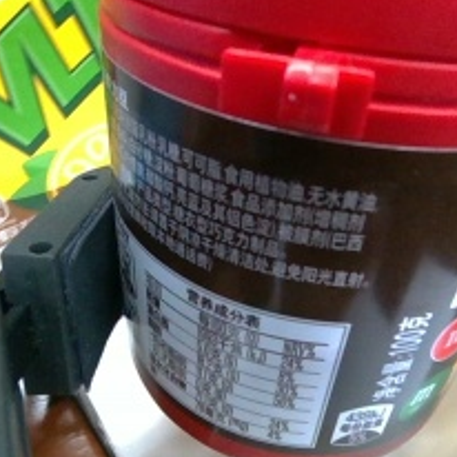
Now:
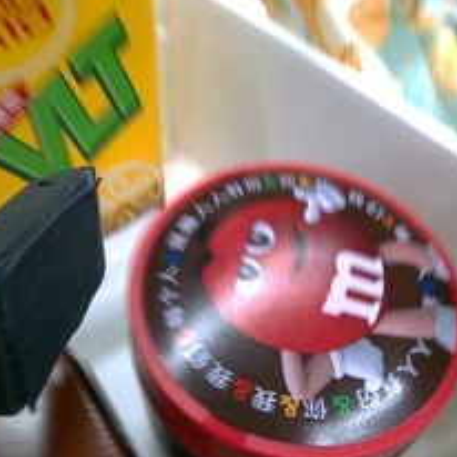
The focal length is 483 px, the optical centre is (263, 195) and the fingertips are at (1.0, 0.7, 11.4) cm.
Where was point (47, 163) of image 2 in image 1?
[16, 114]
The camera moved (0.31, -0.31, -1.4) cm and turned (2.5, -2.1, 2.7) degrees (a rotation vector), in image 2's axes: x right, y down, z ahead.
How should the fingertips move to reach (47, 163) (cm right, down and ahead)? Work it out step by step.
In image 1: (16, 114)
Lens distortion: small
Corrected for the turn = (16, 114) rotated by (-2.5, 2.1, -2.7) degrees = (36, 148)
Disparity in y = 148 − 163 = -15 px
Pixels from centre = 148 − 195 = -47 px
Depth = (focal length × move down − pixels from centre × move ahead) / disparity = (483 × (-0.31) − (-47) × (-1.4)) / (-15) = (-149.73 − 65.8) / (-15) = -215.53 / (-15) = 14.4 cm
Right of the camera = (x − centre x) × depth / focal length = (47 − 263) × 14.4 / 483 = -6.4 cm
Down from the camera = (y − centre y) × depth / focal length = (163 − 195) × 14.4 / 483 = -1.0 cm
Offset = (right, down, depth) − fingertips = (-6.4, -1.0, 14.4) − (1.0, 0.7, 11.4) = (-7.4, -1.7, 3.0) cm
Between the fingers? no
